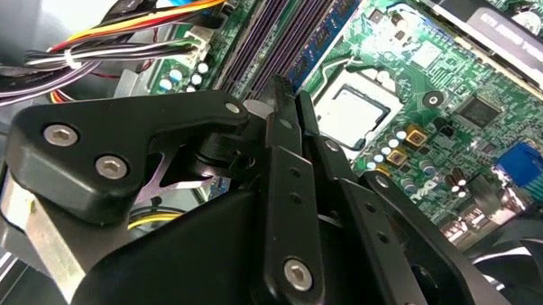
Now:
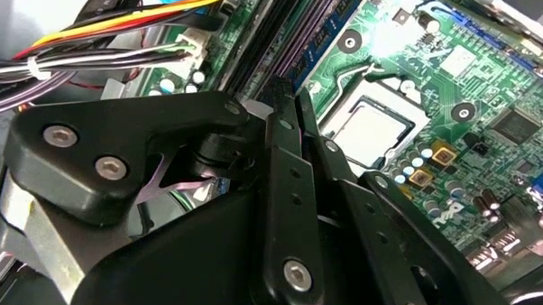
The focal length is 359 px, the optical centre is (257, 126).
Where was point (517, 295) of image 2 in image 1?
[476, 257]
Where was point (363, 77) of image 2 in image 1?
[345, 68]
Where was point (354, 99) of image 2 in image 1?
[337, 87]
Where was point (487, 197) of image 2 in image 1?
[456, 175]
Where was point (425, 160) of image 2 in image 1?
[400, 141]
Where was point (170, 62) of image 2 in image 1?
[179, 55]
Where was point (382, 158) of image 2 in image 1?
[363, 139]
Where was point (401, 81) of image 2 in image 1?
[378, 72]
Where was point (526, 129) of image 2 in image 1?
[487, 114]
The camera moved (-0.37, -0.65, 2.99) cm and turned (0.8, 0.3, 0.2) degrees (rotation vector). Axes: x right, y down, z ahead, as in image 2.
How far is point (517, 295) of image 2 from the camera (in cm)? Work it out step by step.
Match in image 1: (476, 257)
Lens distortion: small
With the camera's turn undone = (476, 257) rotated by (-0.8, -0.3, -0.2) degrees = (475, 262)
Parallax in x = 475 - 517 = -42 px
Pixels from centre = 475 - 257 = 218 px
Depth = (focal length * move right - pixels from centre * move ahead) / parallax = (359 * (-0.37) - 218 * 2.99) / (-42) = (-132.83 - 651.82) / (-42) = -784.65 / (-42) = 18.7 cm
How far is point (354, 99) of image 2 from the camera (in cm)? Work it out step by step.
Match in image 1: (337, 87)
Lens distortion: small
With the camera's turn undone = (337, 87) rotated by (-0.8, -0.3, -0.2) degrees = (335, 92)
Parallax in x = 335 - 354 = -19 px
Pixels from centre = 335 - 257 = 78 px
Depth = (focal length * move right - pixels from centre * move ahead) / parallax = (359 * (-0.37) - 78 * 2.99) / (-19) = (-132.83 - 233.22) / (-19) = -366.05 / (-19) = 19.3 cm
